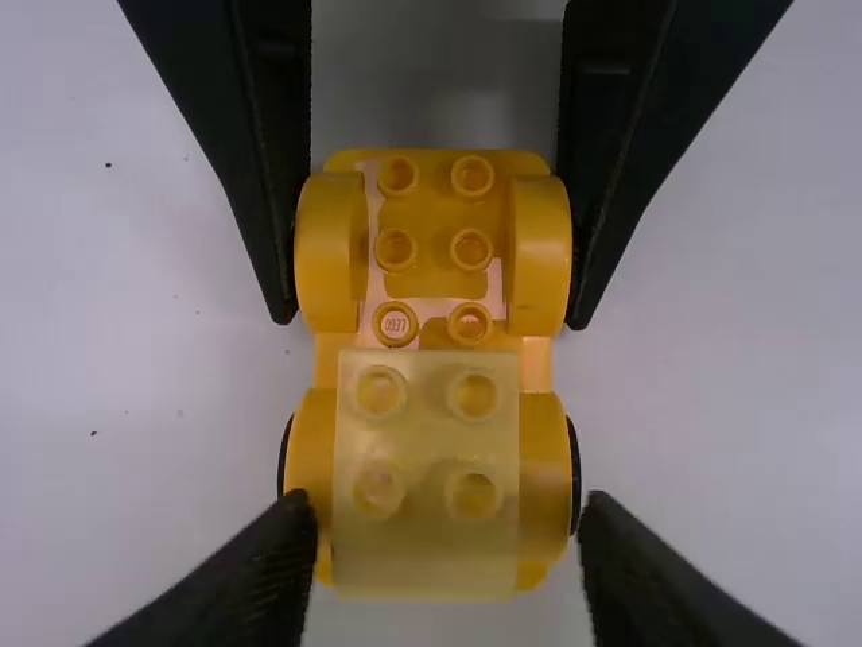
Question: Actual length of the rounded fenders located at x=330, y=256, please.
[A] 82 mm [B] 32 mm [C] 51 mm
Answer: B

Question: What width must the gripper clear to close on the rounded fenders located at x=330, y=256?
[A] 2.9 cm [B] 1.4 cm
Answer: B

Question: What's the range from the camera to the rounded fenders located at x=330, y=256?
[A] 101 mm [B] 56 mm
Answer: A

